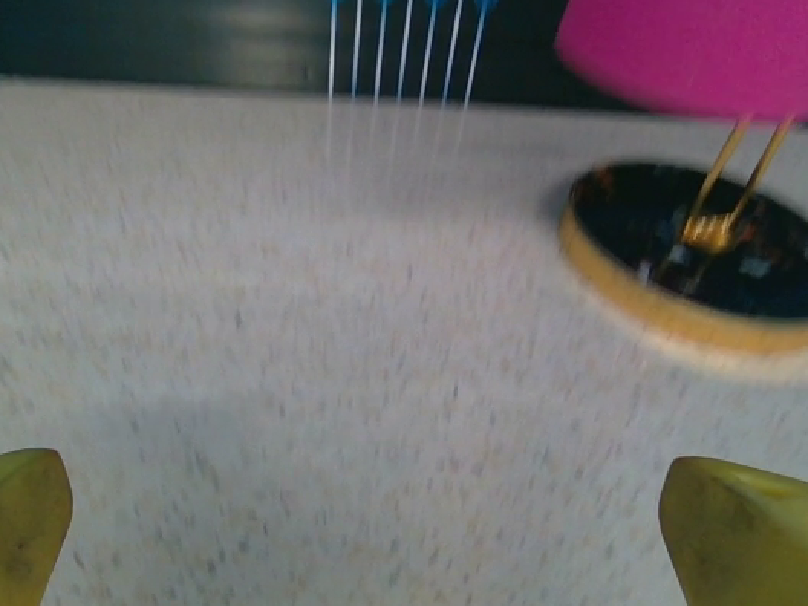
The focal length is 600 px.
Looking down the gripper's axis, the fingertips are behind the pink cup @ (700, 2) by 10.0 centimetres.
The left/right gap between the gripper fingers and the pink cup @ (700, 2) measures 8.6 centimetres to the right.
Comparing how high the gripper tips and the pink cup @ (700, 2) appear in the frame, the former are lower.
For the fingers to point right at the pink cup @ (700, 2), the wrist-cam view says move up.
